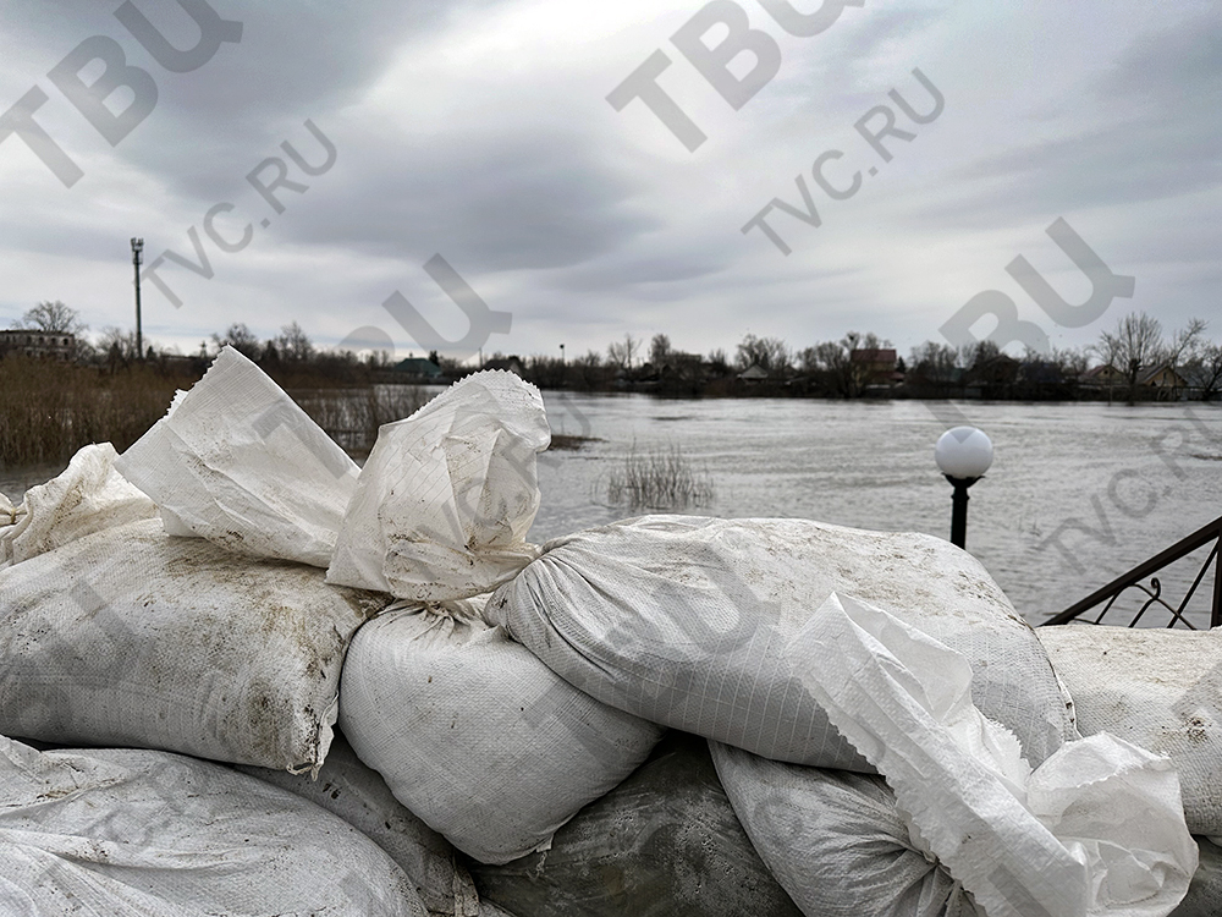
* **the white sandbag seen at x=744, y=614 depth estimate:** 46.8 inches
